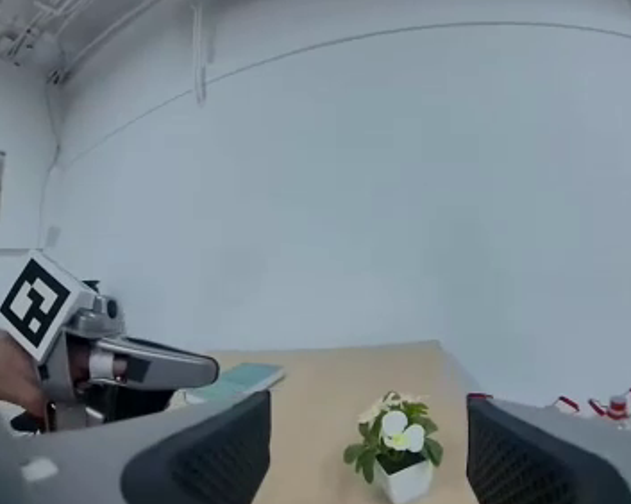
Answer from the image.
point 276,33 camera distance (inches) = 47
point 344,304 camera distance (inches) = 41
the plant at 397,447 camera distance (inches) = 10
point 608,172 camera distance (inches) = 27
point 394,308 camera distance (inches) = 38
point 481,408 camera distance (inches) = 3
